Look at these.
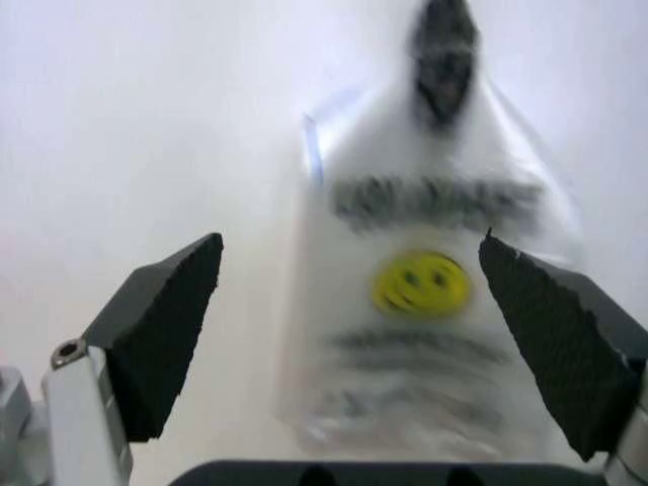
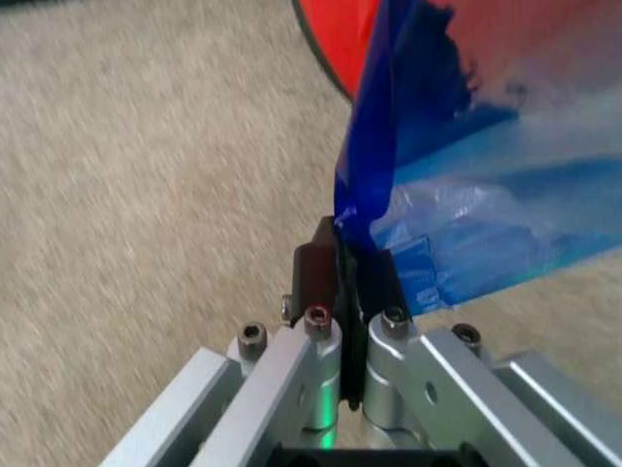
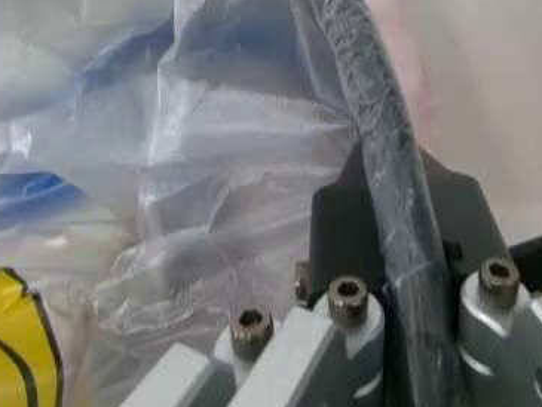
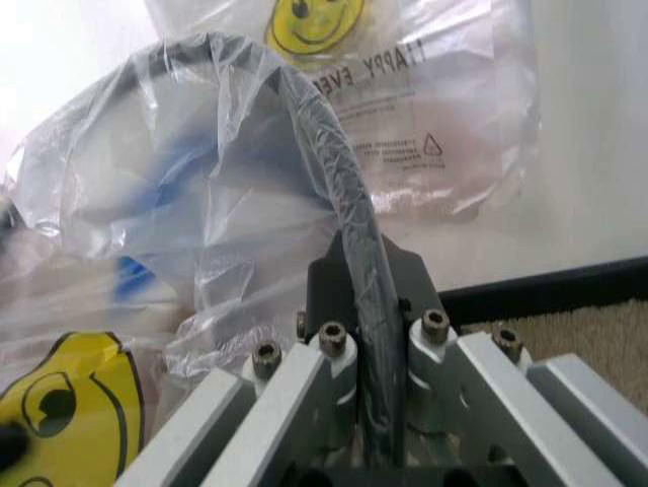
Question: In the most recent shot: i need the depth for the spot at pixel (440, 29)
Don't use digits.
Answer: Ten inches

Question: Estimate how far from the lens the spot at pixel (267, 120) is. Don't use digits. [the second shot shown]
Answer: Fourteen inches

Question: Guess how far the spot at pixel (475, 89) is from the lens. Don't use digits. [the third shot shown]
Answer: Fifteen inches

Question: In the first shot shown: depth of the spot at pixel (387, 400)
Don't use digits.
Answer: Seventeen inches

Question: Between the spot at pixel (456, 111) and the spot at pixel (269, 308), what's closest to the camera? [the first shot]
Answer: The spot at pixel (456, 111)

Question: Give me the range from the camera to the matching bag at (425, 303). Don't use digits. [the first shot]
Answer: Sixteen inches

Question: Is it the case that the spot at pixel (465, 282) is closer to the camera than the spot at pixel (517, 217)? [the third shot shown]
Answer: Yes

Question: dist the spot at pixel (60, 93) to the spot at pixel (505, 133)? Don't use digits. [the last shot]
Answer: Twenty-four inches

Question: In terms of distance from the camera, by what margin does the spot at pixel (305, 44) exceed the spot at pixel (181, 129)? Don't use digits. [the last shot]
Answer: Seven inches

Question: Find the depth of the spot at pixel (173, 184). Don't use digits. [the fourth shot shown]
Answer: Seven inches

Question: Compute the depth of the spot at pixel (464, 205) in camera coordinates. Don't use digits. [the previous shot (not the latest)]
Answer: Four inches

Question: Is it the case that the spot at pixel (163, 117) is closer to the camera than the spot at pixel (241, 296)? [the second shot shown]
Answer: No

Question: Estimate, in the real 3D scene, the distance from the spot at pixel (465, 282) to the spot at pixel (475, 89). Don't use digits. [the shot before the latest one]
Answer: Fourteen inches

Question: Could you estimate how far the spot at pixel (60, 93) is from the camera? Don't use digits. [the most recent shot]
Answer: Twenty inches

